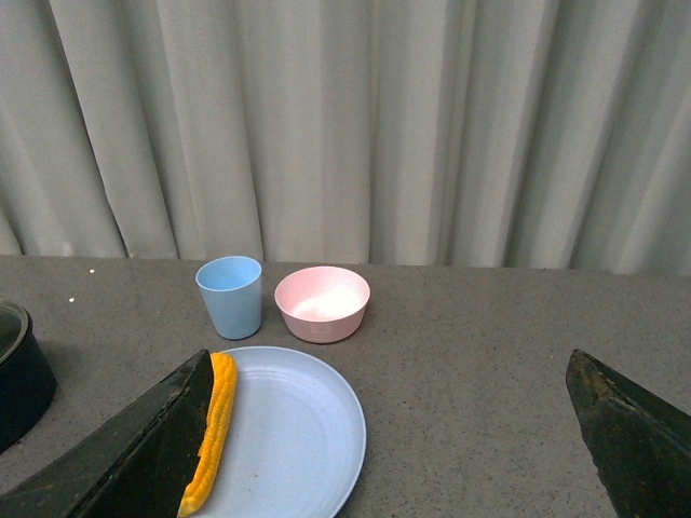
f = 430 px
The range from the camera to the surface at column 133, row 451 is 7.0 cm.
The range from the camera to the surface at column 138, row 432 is 7.2 cm.
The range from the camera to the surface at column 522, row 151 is 59.4 cm.
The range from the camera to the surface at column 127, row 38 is 54.9 cm.
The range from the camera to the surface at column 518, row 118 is 56.5 cm.
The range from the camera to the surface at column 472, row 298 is 60.4 cm.
